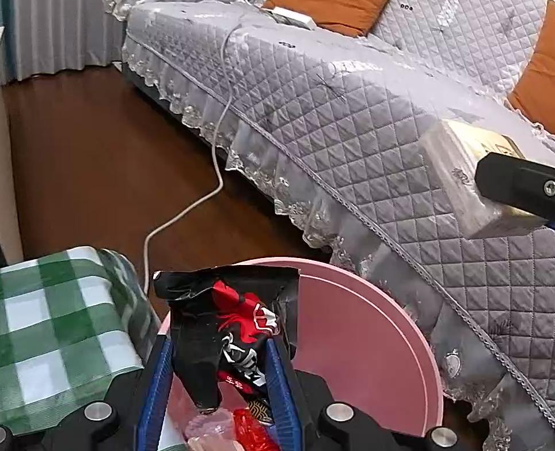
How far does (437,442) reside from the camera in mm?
65

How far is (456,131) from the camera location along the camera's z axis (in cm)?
14.1

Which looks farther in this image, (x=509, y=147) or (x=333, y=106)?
(x=333, y=106)

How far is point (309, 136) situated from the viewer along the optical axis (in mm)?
652

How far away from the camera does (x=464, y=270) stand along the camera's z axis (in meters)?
0.464

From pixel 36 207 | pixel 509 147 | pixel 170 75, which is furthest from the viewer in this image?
pixel 170 75

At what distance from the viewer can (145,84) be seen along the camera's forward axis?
1.243 meters

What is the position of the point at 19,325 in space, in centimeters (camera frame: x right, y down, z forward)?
(-17.5, 6.7, 18.8)

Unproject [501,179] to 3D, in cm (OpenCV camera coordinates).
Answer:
(8.9, -2.0, 11.9)

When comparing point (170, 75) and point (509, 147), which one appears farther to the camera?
point (170, 75)

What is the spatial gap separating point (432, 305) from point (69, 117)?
53.61 inches

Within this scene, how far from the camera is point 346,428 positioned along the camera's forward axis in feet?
0.232

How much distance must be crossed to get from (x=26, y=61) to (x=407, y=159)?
1982 mm

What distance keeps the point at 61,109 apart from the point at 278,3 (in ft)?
3.252

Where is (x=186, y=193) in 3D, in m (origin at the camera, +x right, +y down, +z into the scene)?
(-0.234, -0.084, 0.900)

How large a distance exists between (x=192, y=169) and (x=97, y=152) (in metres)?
0.318

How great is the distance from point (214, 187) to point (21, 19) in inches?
60.93

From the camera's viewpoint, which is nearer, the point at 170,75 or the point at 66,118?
the point at 170,75

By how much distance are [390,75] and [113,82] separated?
1.490 meters

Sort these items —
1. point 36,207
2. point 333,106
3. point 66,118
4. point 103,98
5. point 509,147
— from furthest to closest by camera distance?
point 103,98 → point 66,118 → point 36,207 → point 333,106 → point 509,147

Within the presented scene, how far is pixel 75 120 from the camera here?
1161mm

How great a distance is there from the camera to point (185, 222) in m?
0.810

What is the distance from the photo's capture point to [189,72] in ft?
3.084
